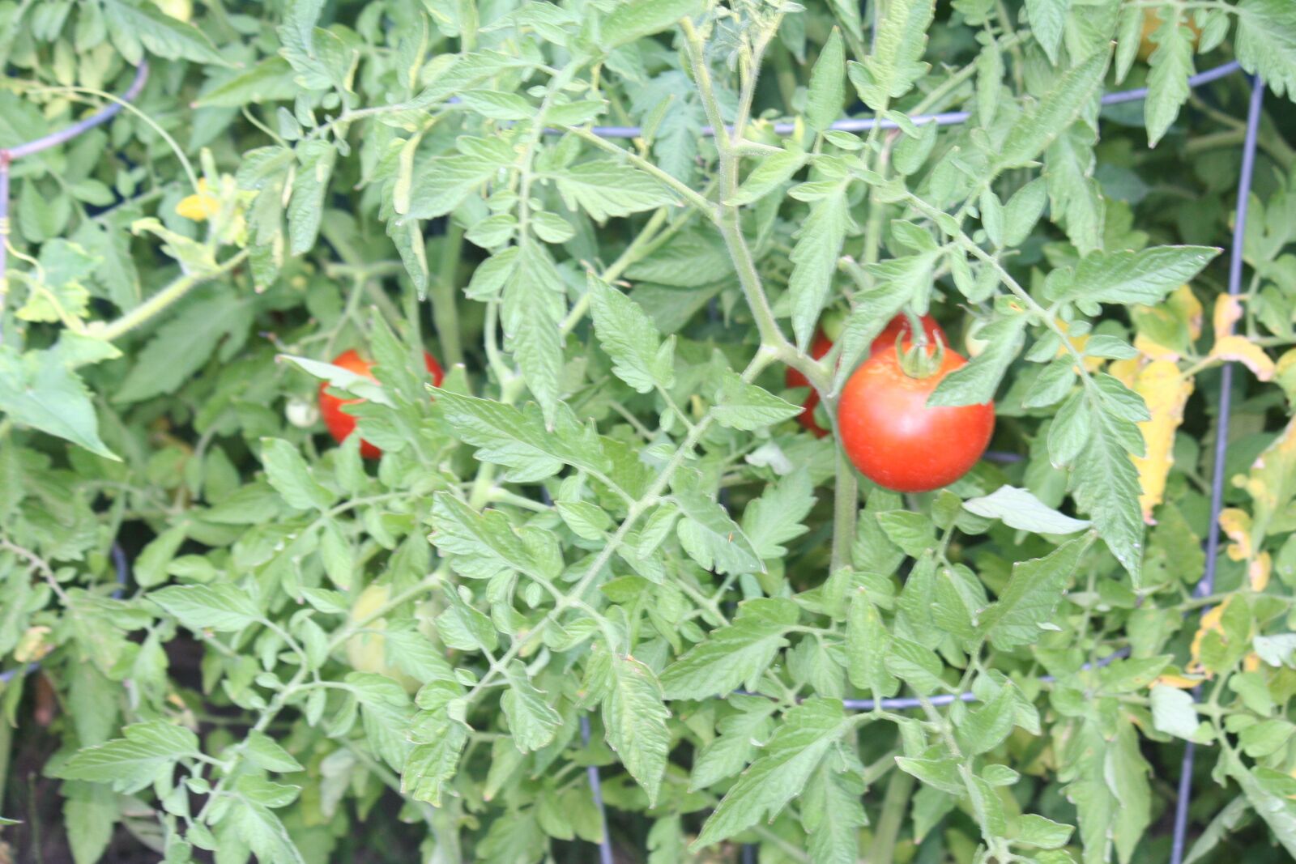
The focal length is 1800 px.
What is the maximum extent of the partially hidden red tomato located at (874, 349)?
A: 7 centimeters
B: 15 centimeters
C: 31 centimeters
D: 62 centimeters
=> A
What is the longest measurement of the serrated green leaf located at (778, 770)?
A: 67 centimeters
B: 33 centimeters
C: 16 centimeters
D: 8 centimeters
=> D
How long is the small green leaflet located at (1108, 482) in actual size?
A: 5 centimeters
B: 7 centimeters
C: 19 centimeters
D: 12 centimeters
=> B
